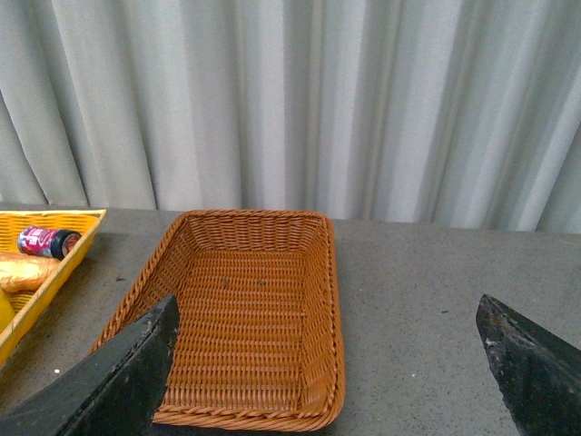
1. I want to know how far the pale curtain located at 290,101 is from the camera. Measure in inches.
approx. 24.1 inches
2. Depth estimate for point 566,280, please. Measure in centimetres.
approx. 54.9 centimetres
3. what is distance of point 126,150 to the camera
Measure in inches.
approx. 25.9 inches
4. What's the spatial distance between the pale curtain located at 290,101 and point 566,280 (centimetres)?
approx. 51.8 centimetres
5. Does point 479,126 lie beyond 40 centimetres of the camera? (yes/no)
yes
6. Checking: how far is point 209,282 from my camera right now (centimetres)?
approx. 51.7 centimetres
